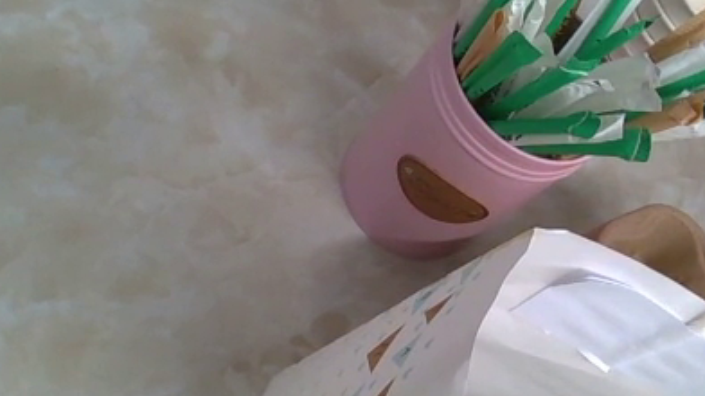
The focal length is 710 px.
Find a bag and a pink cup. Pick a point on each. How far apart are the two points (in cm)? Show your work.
Bag: pixel (556, 351), depth ~ 23.1 cm
Pink cup: pixel (432, 177), depth ~ 38.2 cm
Offset in the image plane ~ 7.5 cm
Depth offset = 38.2 - 23.1 = 15.1 cm
Total distance = sqrt(offset in the image plane**2 + depth offset**2) = sqrt(7.5**2 + 15.1**2) = 16.9 cm
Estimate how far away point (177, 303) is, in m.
0.40
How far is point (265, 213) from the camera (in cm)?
44.1
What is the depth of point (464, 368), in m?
0.16
